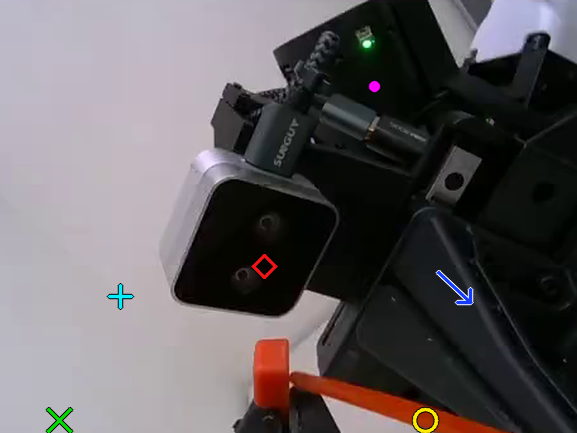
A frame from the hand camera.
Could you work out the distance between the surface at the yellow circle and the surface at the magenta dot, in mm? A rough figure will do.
Roughly 155 mm in a straight line.
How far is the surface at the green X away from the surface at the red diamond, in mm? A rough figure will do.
Around 545 mm.
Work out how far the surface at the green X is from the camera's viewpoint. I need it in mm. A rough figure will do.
The surface at the green X sits about 564 mm away.
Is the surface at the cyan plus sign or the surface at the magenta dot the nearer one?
Going with the surface at the magenta dot.
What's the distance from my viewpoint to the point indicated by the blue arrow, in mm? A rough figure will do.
Estimated at 117 mm.
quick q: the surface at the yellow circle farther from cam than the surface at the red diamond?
no
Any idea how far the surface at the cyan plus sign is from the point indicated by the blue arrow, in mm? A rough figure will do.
Roughly 867 mm.
